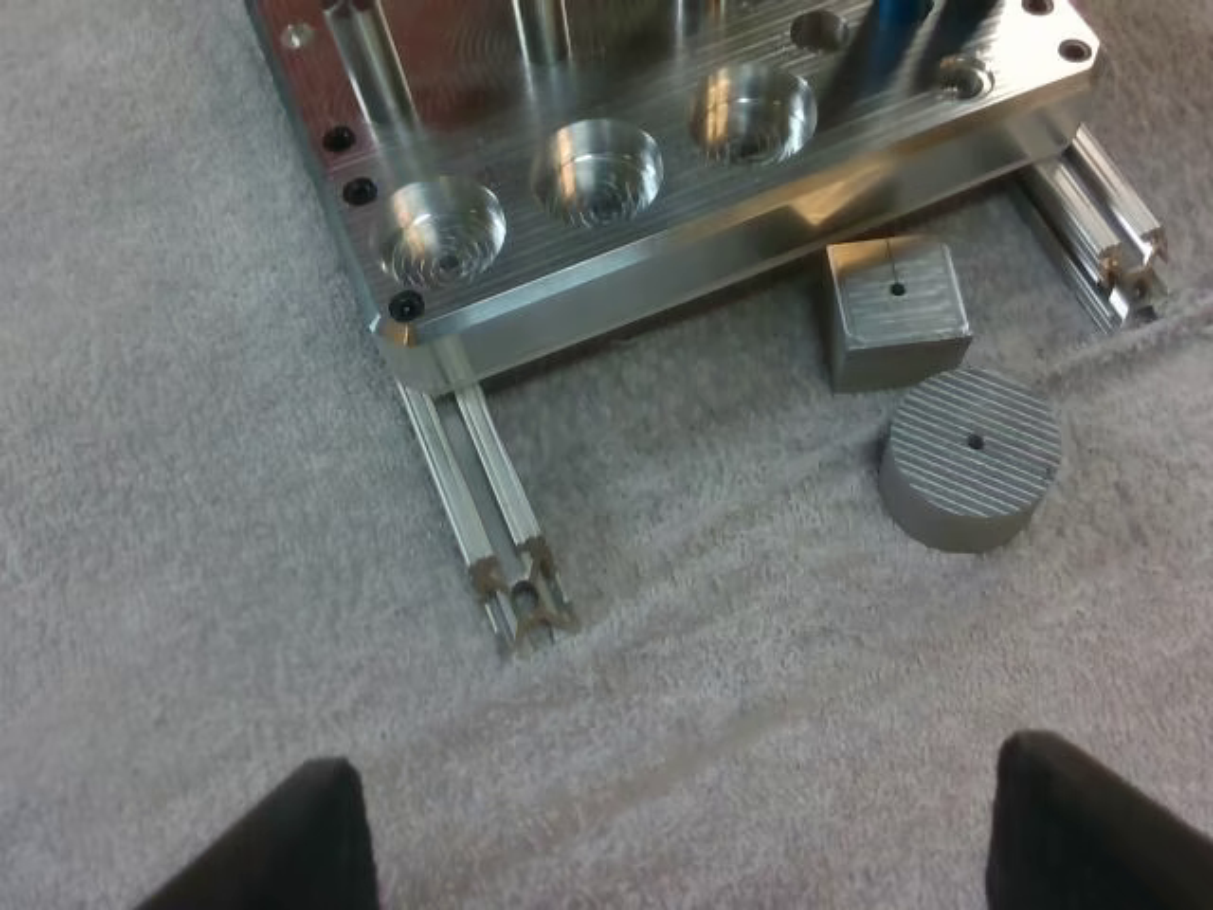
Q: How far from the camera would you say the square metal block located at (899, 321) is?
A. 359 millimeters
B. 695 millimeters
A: A. 359 millimeters
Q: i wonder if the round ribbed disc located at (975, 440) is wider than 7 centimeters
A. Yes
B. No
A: B. No
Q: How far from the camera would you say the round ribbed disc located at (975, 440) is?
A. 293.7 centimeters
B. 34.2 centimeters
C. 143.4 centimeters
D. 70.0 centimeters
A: B. 34.2 centimeters
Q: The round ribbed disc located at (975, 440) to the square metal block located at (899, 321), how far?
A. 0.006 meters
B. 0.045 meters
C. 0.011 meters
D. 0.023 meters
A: B. 0.045 meters
